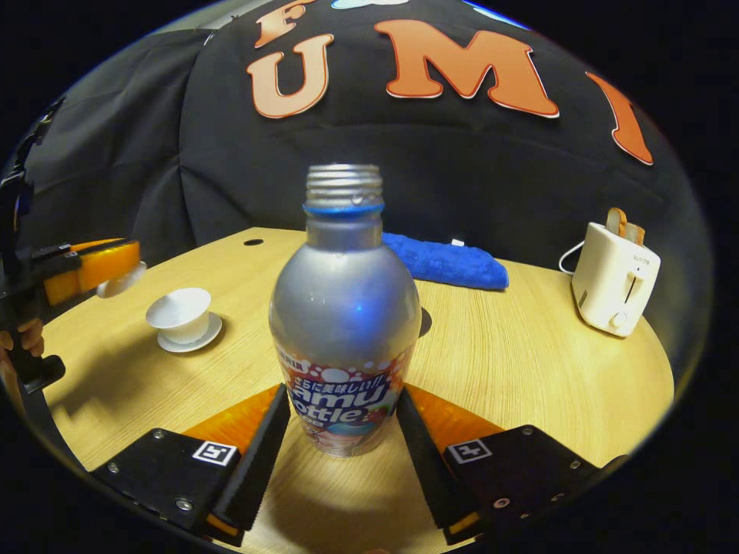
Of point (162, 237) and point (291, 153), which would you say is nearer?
point (291, 153)

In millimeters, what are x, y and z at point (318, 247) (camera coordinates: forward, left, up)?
(81, 17, 11)

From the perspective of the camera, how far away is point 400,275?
0.09 m

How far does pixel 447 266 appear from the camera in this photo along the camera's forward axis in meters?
0.41

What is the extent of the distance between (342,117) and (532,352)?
0.58 m

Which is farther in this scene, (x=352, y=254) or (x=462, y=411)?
(x=462, y=411)

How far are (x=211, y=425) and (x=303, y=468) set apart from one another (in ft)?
0.30

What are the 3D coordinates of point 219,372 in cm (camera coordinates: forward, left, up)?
(19.7, 14.8, -10.9)

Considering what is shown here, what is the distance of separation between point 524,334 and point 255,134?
2.542 ft

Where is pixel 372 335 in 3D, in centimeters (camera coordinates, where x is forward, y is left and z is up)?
(7.8, -0.1, -2.2)

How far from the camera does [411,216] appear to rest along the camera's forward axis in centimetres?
52.5

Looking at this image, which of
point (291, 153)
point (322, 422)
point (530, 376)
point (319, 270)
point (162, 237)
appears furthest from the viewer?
point (162, 237)

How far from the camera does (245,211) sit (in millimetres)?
680

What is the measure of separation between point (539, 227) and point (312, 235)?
0.52 metres

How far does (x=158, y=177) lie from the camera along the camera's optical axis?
1.881 feet

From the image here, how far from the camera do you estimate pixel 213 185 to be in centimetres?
66.3

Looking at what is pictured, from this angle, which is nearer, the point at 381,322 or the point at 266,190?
the point at 381,322

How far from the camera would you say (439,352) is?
0.826 ft

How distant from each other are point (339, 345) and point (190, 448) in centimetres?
7.7

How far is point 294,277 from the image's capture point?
8.1cm

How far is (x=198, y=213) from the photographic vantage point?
2.506 feet

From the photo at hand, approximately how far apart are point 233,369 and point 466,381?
23.1 centimetres

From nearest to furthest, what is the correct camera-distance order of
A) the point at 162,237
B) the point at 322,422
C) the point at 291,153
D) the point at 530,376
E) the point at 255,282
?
the point at 322,422
the point at 530,376
the point at 255,282
the point at 291,153
the point at 162,237
